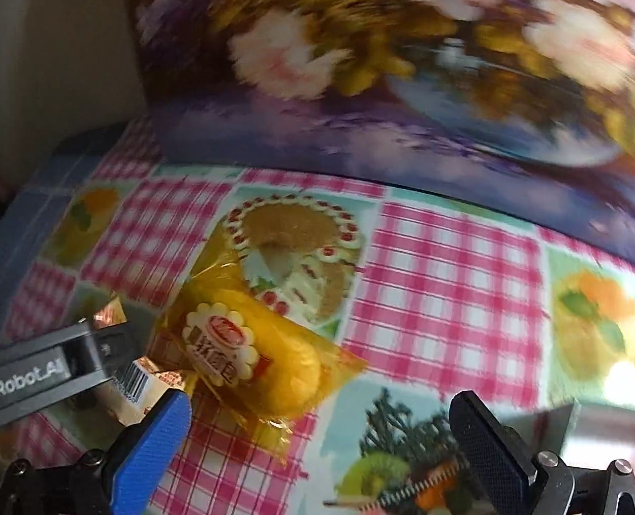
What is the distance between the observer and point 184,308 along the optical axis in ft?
0.453

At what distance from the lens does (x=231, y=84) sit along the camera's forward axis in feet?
0.698

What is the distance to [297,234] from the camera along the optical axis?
213mm

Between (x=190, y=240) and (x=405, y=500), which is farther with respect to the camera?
(x=190, y=240)

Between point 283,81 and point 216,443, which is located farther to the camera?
point 283,81

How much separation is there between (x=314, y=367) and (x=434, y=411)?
7.2 cm

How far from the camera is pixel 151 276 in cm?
21.3

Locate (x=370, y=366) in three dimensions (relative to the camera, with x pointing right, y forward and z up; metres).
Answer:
(0.029, 0.158, -0.058)

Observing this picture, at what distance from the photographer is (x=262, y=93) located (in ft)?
0.693

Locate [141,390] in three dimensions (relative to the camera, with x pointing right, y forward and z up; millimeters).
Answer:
(-90, 128, -64)

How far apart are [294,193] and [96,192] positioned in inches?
10.01

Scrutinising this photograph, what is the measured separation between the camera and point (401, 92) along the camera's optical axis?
0.178 m

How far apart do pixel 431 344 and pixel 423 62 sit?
0.171 metres

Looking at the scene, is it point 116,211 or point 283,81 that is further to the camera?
point 116,211

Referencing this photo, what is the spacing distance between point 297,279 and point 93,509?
16.6cm

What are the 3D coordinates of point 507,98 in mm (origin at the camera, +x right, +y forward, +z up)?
(117, 151, 104)

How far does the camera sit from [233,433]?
0.478 ft

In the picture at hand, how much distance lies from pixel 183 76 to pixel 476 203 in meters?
0.258

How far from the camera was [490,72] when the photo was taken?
0.476 feet

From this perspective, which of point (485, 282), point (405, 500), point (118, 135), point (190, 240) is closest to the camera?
point (405, 500)

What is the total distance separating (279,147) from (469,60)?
15.7cm

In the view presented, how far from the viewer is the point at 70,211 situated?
0.292 meters

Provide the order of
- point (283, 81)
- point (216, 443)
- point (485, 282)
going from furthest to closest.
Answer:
point (283, 81) → point (485, 282) → point (216, 443)
